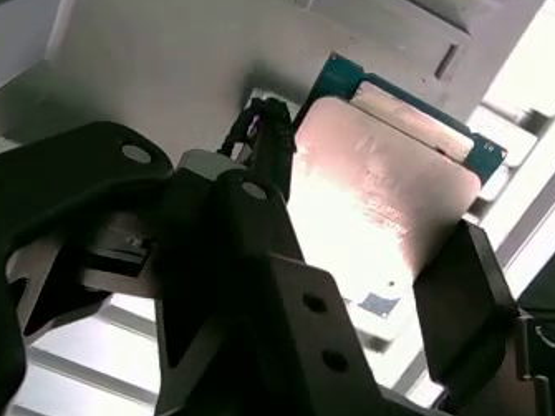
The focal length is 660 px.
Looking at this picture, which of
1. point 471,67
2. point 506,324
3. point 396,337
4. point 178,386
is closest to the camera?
point 178,386

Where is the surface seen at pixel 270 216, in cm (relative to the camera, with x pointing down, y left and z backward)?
(0.1, 0.1, -11.1)

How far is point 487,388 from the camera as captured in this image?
11.4cm

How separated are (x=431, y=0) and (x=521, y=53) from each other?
0.040m

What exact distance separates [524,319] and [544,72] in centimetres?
14.3

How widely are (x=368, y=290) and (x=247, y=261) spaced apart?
0.234 feet

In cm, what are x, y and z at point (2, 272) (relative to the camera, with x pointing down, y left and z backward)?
(0.8, 3.2, -7.9)

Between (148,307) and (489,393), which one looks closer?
(489,393)

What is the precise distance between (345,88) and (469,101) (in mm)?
109

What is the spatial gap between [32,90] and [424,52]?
0.459 ft

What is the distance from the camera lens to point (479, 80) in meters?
0.230

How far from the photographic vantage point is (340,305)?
91mm

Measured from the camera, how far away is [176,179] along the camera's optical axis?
4.64 inches

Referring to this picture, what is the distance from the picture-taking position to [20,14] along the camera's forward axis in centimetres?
19.4

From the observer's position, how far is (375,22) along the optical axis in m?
0.214

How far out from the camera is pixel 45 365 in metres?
0.313

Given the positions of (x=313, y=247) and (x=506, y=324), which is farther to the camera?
(x=313, y=247)

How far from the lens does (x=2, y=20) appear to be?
0.601 ft

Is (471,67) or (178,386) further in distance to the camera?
(471,67)

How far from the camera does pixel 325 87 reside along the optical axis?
14.0cm

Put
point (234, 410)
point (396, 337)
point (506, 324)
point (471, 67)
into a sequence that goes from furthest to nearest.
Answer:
point (396, 337) > point (471, 67) > point (506, 324) > point (234, 410)

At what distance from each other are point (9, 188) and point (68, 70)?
158 millimetres

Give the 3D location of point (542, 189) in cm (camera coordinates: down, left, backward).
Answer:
(-0.7, -10.6, -25.5)
